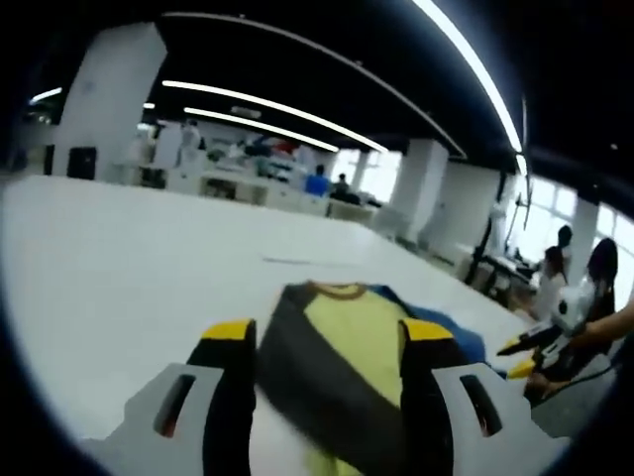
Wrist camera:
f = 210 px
- I want to know how far the surface at (267, 321) is from the camera. (Unit: m) Format: JSON
- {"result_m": 0.28}
- Give the 3D distance separating the surface at (418, 335) and the surface at (273, 103). (Unit: m) Format: JSON
- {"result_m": 5.26}
- the surface at (481, 104) vs the surface at (368, 186), which is further away
Format: JSON
- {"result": "surface at (368, 186)"}
- Could you check if the surface at (214, 147) is closer to the camera than 2m? Format: JSON
- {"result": false}
- If I'm looking through this camera, how far away is the surface at (165, 148) (m)? Format: JSON
- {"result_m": 1.58}
- Is the surface at (273, 103) in excess of 9m from the lens? Format: JSON
- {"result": false}
- What is the depth value of the surface at (418, 335) (m)? Format: JSON
- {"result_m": 0.09}
